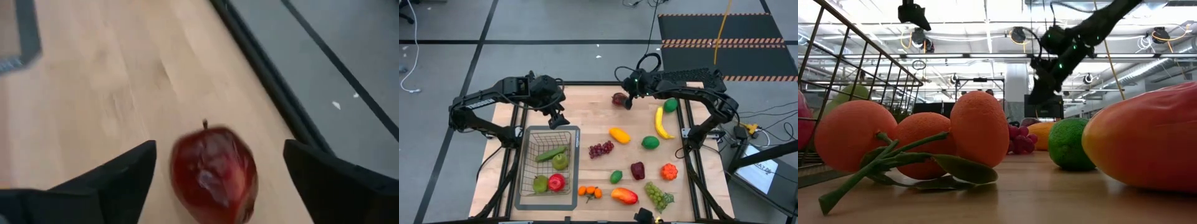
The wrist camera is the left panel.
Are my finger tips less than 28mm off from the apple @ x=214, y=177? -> no
